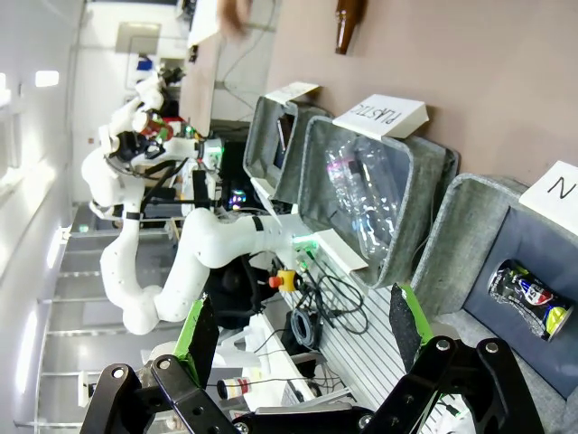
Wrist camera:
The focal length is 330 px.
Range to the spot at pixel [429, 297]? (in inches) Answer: I'd say 14.2 in.
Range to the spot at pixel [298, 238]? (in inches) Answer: I'd say 36.7 in.
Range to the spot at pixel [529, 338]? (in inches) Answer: I'd say 10.5 in.
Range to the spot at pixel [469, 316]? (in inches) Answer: I'd say 13.7 in.
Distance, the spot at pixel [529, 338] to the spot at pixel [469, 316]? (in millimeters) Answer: About 89 mm, straight-line.
